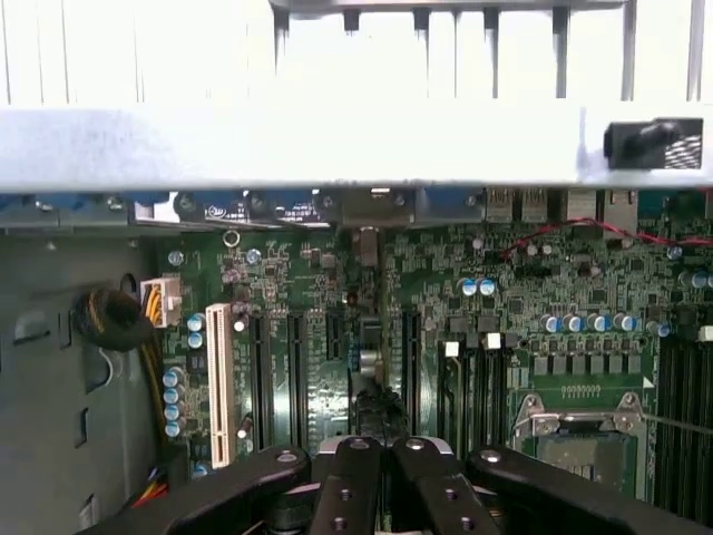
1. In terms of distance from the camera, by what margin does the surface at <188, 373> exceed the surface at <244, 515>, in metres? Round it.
about 0.15 meters
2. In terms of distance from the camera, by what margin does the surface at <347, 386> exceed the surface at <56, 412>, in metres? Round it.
about 0.07 meters
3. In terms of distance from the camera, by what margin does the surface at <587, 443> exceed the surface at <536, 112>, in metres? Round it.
about 0.16 meters
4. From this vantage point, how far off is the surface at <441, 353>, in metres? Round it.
about 0.24 meters
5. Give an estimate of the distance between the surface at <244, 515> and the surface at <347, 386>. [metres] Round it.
about 0.15 meters
